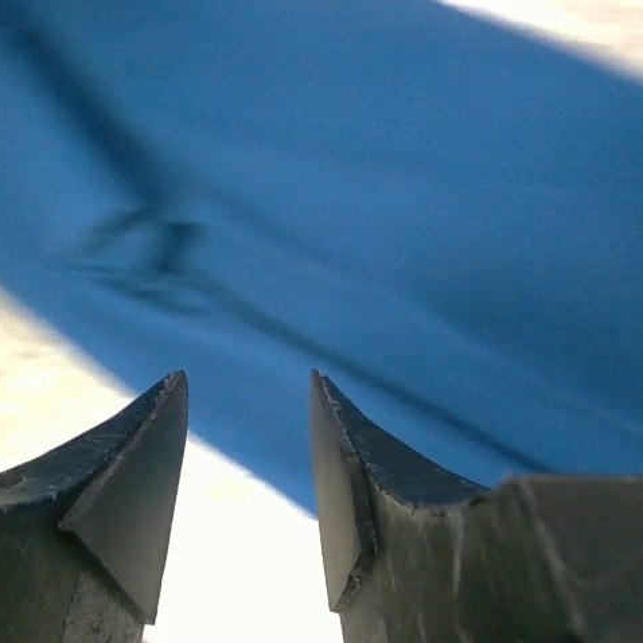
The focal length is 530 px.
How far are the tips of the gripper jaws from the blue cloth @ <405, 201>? ~91 millimeters
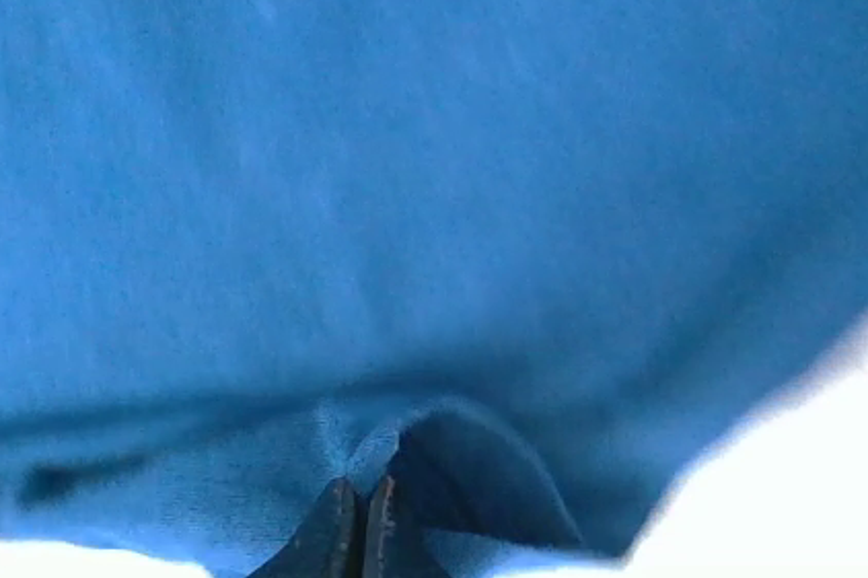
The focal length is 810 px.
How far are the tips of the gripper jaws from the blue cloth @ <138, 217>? ~67 millimeters
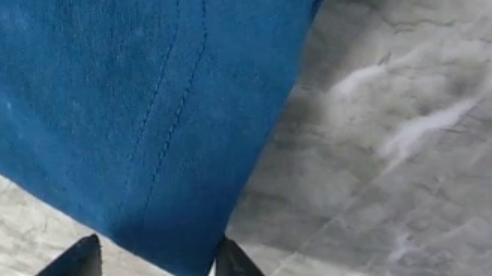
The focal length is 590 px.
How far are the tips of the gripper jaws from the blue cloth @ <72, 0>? ~64 millimeters
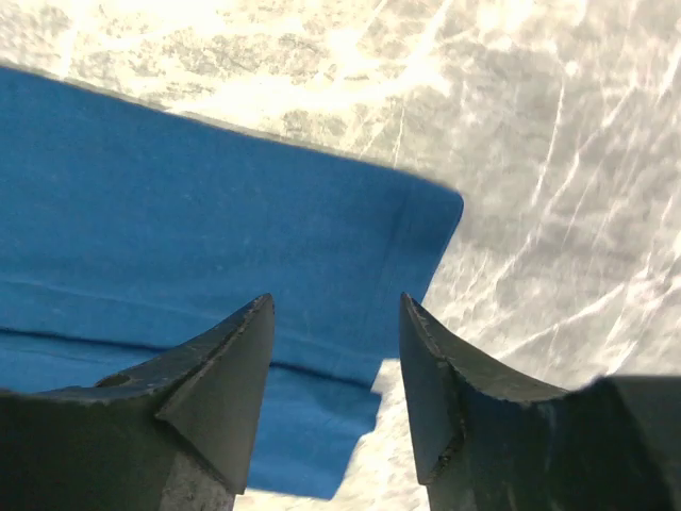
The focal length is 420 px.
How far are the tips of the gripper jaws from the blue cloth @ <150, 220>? ~107 millimeters
